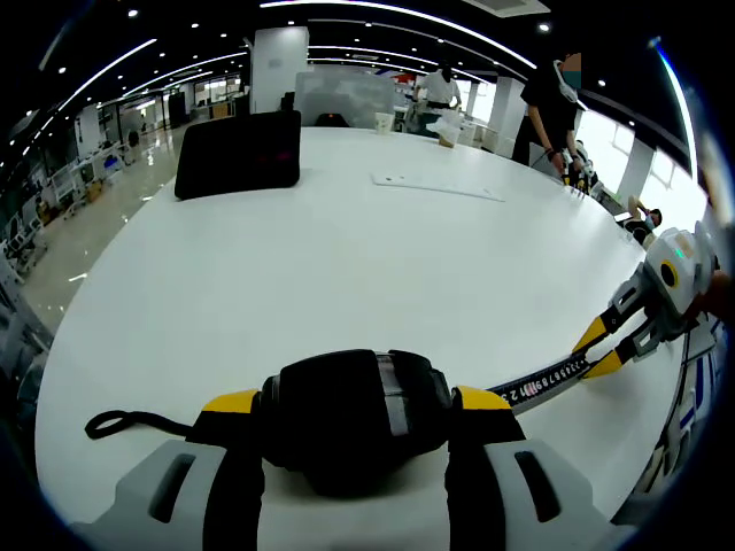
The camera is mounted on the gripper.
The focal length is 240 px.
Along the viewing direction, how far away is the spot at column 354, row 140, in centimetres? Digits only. 67.7
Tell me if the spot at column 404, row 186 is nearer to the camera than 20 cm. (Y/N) N
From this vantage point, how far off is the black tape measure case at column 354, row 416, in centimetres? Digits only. 6.8
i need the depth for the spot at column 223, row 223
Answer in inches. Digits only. 11.3
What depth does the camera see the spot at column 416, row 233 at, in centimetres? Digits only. 30.7
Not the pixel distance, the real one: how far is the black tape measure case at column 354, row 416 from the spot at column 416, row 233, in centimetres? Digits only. 27.0
